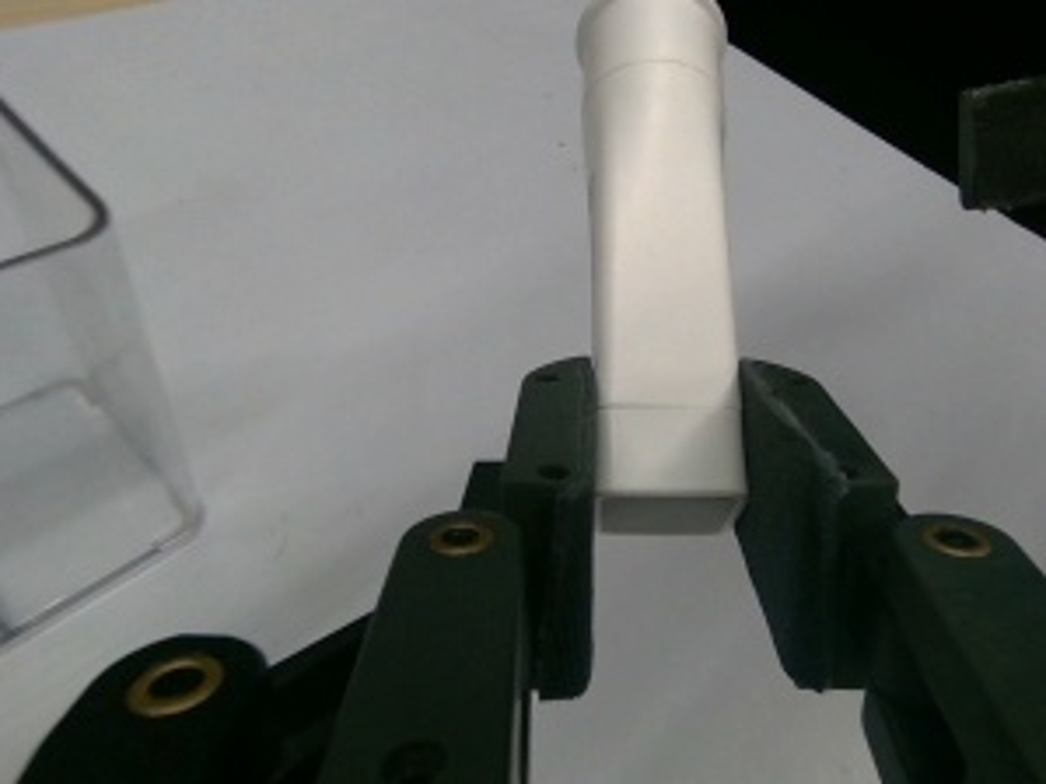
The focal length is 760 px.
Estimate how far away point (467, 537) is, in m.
0.073
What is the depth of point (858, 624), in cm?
7.8
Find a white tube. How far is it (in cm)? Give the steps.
Position in the image: (652, 43)
Edges: (591, 268), (724, 263)
Apparent size = √((724 - 591)² + (268 - 263)²) = 133 px
Physical size ≈ 1.7 cm
Depth = focal length · physical size / apparent size = 760 · 1.7 / 133 = 9.7 cm
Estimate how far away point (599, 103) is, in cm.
10.6
